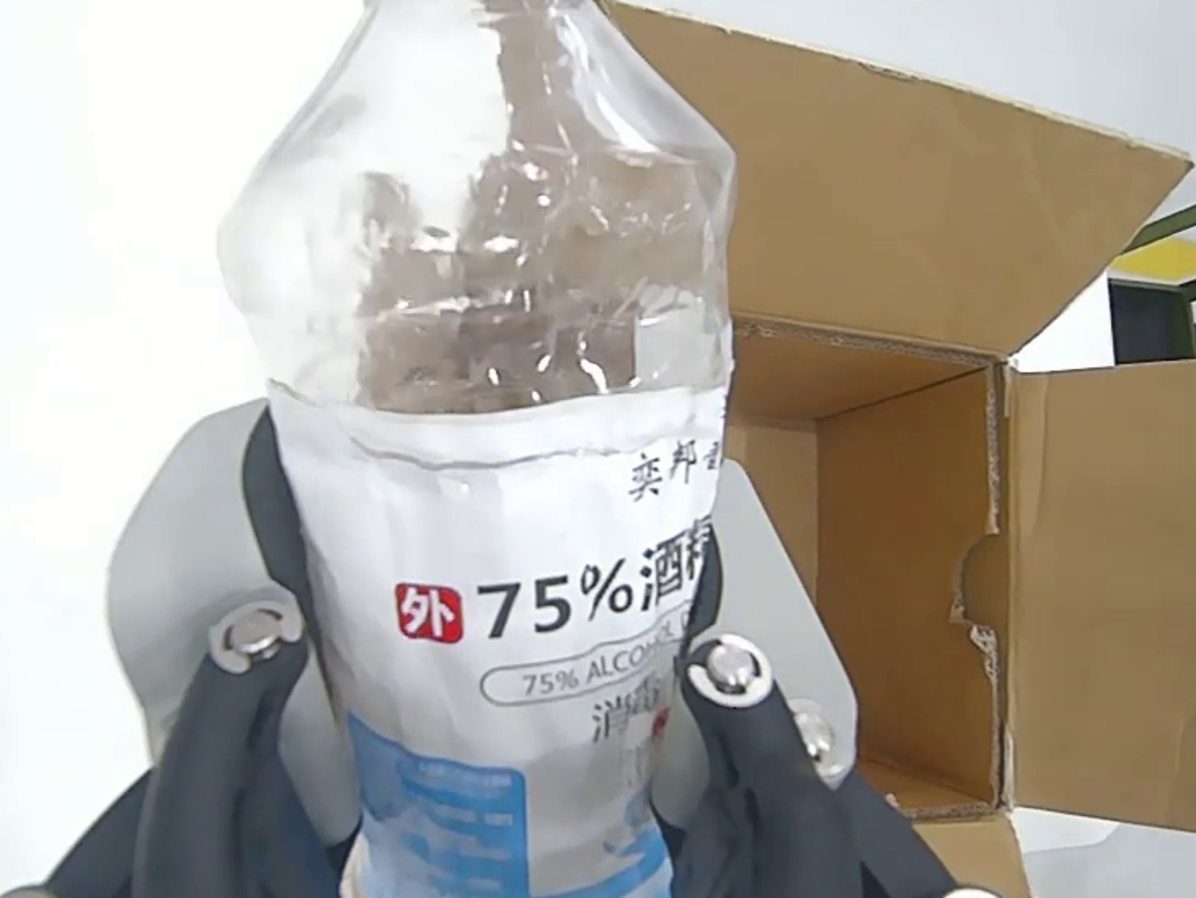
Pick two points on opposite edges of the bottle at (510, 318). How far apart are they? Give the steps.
Physical span ≈ 5.7 cm
Edge pixels: (242, 314), (730, 323)
Apparent span = sqrt((730 - 242)^2 + (323 - 314)^2) = 488 px
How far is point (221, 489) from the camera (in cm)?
11.0
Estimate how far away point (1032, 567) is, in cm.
39.3
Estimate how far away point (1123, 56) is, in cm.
160.0
